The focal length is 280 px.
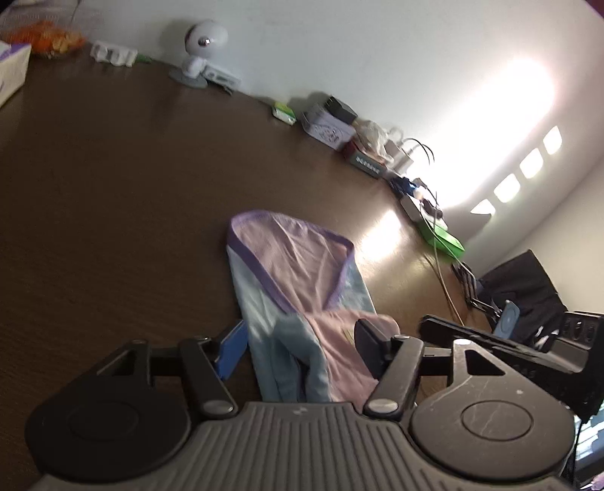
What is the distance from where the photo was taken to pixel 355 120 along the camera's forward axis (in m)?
0.631

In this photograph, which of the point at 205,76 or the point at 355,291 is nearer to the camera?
the point at 355,291

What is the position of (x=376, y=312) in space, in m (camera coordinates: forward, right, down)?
(0.315, 0.088, 0.067)

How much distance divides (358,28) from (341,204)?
41.6 centimetres

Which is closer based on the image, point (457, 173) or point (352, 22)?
point (352, 22)

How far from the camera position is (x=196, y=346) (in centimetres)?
9.2

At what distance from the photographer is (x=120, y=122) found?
26.4 centimetres

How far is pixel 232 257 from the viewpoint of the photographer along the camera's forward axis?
0.786 feet

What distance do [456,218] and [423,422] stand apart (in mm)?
1050

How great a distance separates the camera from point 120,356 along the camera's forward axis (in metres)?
0.076

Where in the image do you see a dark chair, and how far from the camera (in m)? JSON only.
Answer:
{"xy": [529, 283], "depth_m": 0.763}

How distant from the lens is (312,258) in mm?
311

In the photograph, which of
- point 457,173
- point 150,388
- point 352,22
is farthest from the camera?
point 457,173

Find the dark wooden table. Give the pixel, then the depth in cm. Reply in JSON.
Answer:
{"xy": [113, 189], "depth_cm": 20.9}

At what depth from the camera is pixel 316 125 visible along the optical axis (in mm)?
562

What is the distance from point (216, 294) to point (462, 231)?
1.054 meters

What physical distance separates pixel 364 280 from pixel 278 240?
0.121 m

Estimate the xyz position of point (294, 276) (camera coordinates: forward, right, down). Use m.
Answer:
(0.277, -0.006, 0.021)

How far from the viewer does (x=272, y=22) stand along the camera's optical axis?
43.4cm
